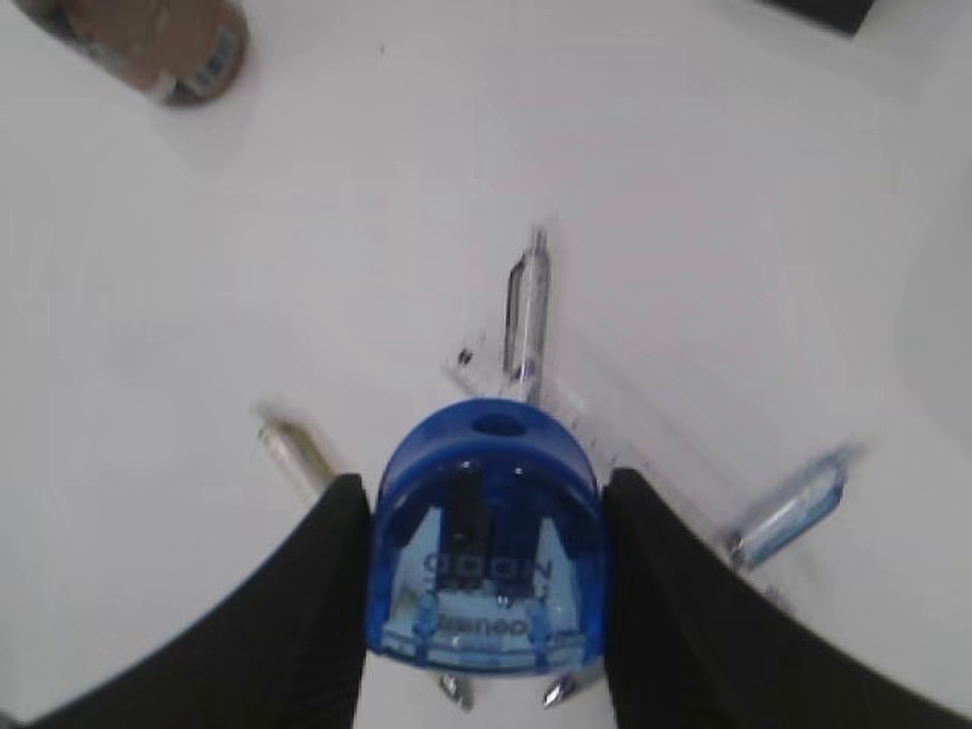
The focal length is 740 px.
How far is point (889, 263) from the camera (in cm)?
28.4
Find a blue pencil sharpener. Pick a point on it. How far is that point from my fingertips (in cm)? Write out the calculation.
Where the fingertips would meet: pixel (481, 491), depth: about 12.1 cm
Blue pencil sharpener: pixel (488, 580), depth: about 10.7 cm
Ahead = object depth - fingertip depth = 10.7 - 12.1 = -1.4 cm
Right of the fingertips: about 0.1 cm
Down from the fingertips: about 1.0 cm
Straight-line distance = sqrt(ahead^2 + right^2 + down^2) = sqrt((-1.4)^2 + 0.1^2 + 1.0^2) = 1.7 cm
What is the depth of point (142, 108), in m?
0.361
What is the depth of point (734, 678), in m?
0.066
